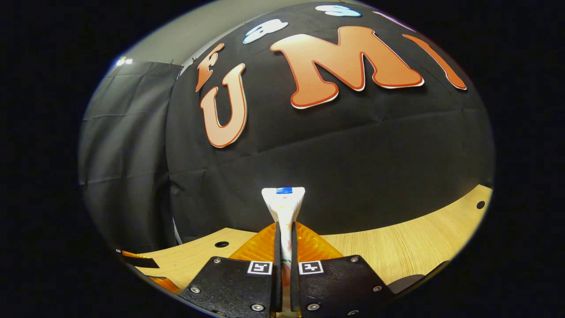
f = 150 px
(1) Determine the distance from point (325, 218) to point (197, 104).
[A] 17.1 inches
[B] 29.7 inches
[C] 51.6 inches
[D] 89.8 inches
Solution: [B]
(2) Determine the distance from point (228, 166) to point (328, 101).
[A] 27.5 inches
[B] 15.1 inches
Solution: [B]
(3) Determine the distance from point (282, 131) to point (363, 168).
[A] 8.5 inches
[B] 3.9 inches
Solution: [A]
(4) distance camera point (197, 104)
[A] 38.2 inches
[B] 69.0 inches
[C] 21.2 inches
[D] 124.4 inches
Solution: [C]
(5) Estimate depth: point (250, 90).
[A] 14.6 inches
[B] 6.7 inches
Solution: [A]
(6) What's the camera's distance to point (282, 131)?
[A] 13.7 inches
[B] 7.4 inches
Solution: [A]
